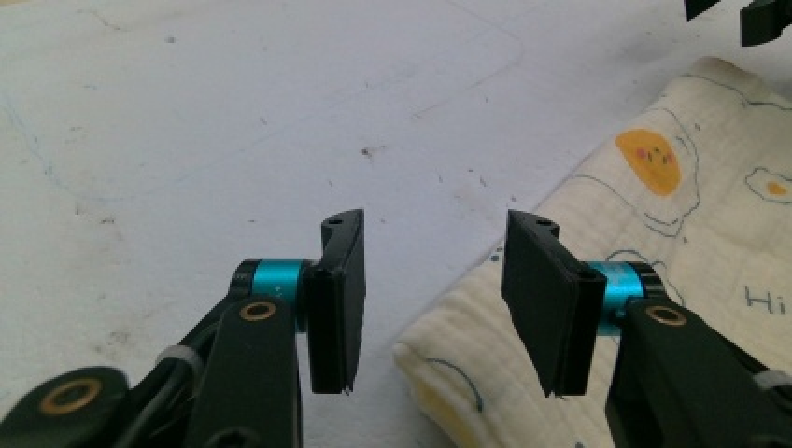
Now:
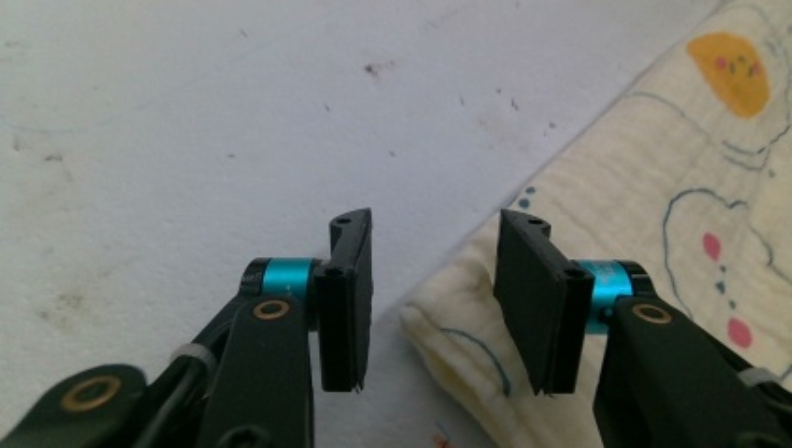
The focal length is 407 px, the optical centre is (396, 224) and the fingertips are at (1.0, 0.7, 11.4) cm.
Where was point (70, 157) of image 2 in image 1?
[120, 220]
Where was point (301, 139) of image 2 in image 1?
[309, 208]
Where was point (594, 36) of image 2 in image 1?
[548, 127]
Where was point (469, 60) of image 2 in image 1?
[447, 145]
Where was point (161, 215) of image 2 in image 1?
[194, 268]
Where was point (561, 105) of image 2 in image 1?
[521, 182]
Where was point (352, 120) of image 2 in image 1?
[350, 193]
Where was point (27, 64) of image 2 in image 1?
[88, 145]
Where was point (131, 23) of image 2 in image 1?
[173, 112]
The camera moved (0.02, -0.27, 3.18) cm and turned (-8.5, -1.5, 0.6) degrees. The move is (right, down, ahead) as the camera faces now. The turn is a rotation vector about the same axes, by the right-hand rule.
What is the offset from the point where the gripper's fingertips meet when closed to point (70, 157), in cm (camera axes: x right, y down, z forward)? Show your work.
Match in image 1: (120, 220)
Lens distortion: small
Corrected for the turn = (120, 220) rotated by (8.5, 1.5, -0.6) degrees = (132, 163)
Parallax in x = 132 - 70 = 62 px
Pixels from centre = 132 - 396 = -264 px
Depth = (focal length * move right - pixels from centre * move ahead) / parallax = (407 * 0.02 - (-264) * 3.18) / 62 = (8.14 - (-839.52)) / 62 = 847.66 / 62 = 13.7 cm
Right of the camera = (x - centre x) * depth / focal length = (70 - 396) * 13.7 / 407 = -11.0 cm
Down from the camera = (y - centre y) * depth / focal length = (157 - 224) * 13.7 / 407 = -2.3 cm
From the fingertips = (right, down, depth) - fingertips = (-11.0, -2.3, 13.7) - (1.0, 0.7, 11.4) = (-12.0, -3.0, 2.3) cm
If I closed now, would that point be between the fingertips? no
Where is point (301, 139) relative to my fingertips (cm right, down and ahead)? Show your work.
Match in image 1: (309, 208)
Lens distortion: small
Corrected for the turn = (309, 208) rotated by (8.5, 1.5, -0.6) degrees = (318, 148)
Parallax in x = 318 - 301 = 17 px
Pixels from centre = 318 - 396 = -78 px
Depth = (focal length * move right - pixels from centre * move ahead) / parallax = (407 * 0.02 - (-78) * 3.18) / 17 = (8.14 - (-248.04)) / 17 = 256.18 / 17 = 15.1 cm
Right of the camera = (x - centre x) * depth / focal length = (301 - 396) * 15.1 / 407 = -3.5 cm
Down from the camera = (y - centre y) * depth / focal length = (139 - 224) * 15.1 / 407 = -3.2 cm
From the fingertips = (right, down, depth) - fingertips = (-3.5, -3.2, 15.1) - (1.0, 0.7, 11.4) = (-4.5, -3.9, 3.7) cm
If I closed now, would that point be between the fingertips? no
